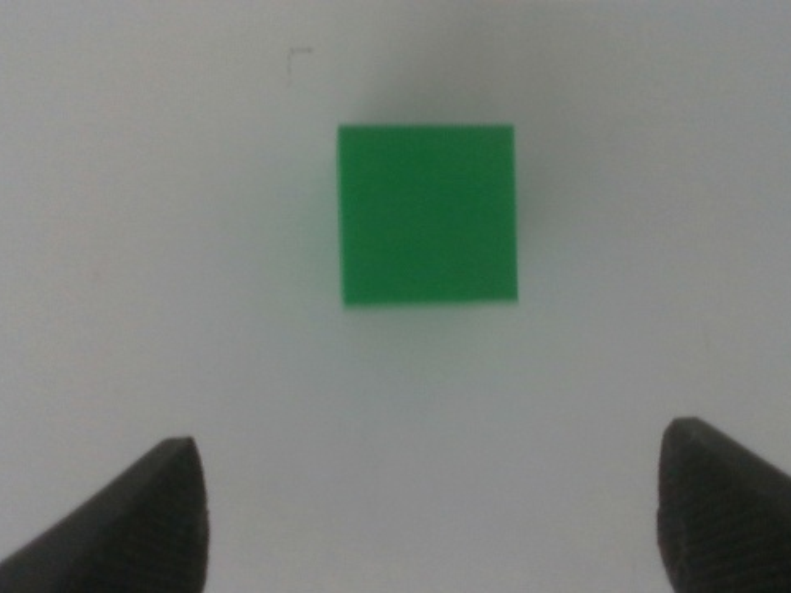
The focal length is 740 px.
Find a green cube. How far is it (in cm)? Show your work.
Pixel: (425, 173)
Edge pixels: (425, 125), (429, 300)
Apparent size = sqrt((429 - 425)^2 + (300 - 125)^2) = 175 px
Physical size: about 4.7 cm
Distance = focal length * physical size / apparent size = 740 * 4.7 / 175 = 19.9 cm
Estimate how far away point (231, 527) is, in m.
0.248
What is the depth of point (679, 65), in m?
0.263
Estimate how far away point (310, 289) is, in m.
0.250
